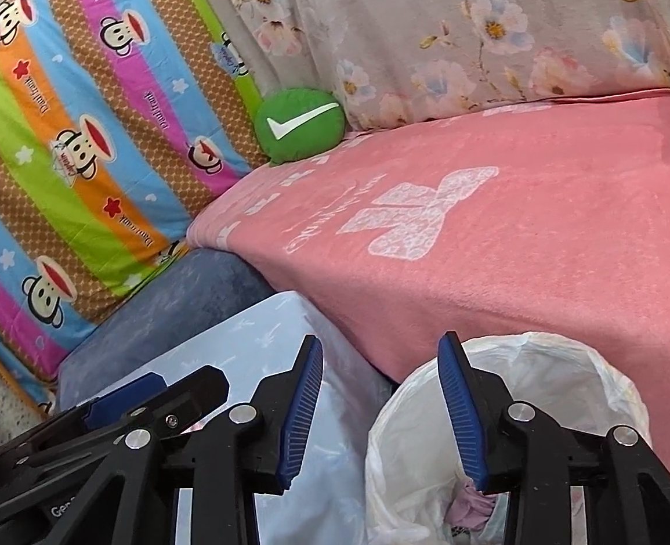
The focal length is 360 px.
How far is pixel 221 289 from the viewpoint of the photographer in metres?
0.923

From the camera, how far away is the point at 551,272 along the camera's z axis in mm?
333

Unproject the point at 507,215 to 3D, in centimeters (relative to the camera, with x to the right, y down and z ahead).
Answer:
(23.8, -7.9, 45.3)

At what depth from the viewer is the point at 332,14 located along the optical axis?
0.938m

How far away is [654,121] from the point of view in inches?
16.87

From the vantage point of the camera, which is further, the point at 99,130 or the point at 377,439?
the point at 99,130

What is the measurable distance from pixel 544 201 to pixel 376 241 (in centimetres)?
25.8

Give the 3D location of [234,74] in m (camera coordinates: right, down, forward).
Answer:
(-0.414, -0.762, 1.215)

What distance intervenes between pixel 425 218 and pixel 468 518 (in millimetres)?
437

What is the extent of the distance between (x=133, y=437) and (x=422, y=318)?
416 mm

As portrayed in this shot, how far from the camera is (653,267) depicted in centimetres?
25.6

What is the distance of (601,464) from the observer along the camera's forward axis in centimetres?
5.7

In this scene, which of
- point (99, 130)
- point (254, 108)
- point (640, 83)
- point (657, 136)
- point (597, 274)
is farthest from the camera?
point (254, 108)

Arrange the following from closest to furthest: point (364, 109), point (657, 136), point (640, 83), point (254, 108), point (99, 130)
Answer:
point (657, 136) → point (640, 83) → point (99, 130) → point (364, 109) → point (254, 108)

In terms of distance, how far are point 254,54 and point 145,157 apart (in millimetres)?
585

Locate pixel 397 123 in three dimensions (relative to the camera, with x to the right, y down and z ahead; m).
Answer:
(0.212, -0.522, 1.176)

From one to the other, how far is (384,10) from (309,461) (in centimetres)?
107.1

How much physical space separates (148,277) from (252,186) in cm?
49.5

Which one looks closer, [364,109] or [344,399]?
[344,399]

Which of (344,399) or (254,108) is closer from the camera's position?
(344,399)

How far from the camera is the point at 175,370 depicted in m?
0.592

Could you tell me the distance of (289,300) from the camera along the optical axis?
2.048 ft

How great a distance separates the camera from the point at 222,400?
0.148 metres
